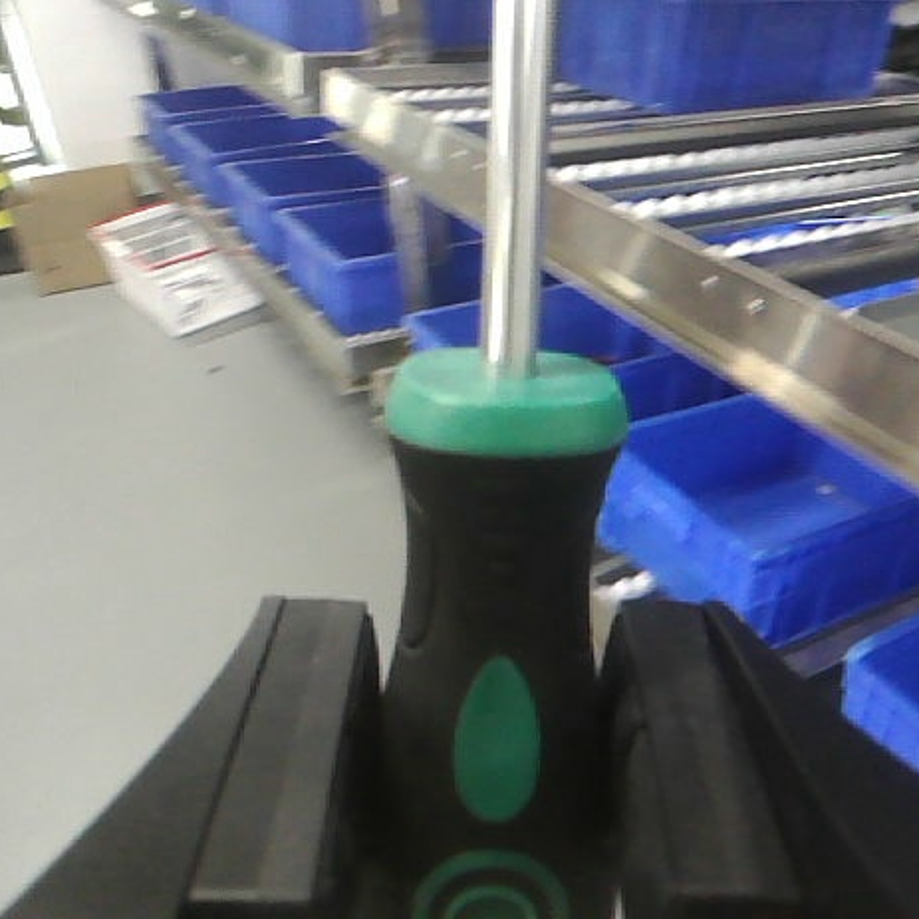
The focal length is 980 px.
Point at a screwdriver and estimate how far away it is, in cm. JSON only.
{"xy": [509, 431], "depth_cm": 10.0}
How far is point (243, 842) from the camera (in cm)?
7.6
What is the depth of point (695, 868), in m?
0.070
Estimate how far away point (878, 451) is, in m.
0.710
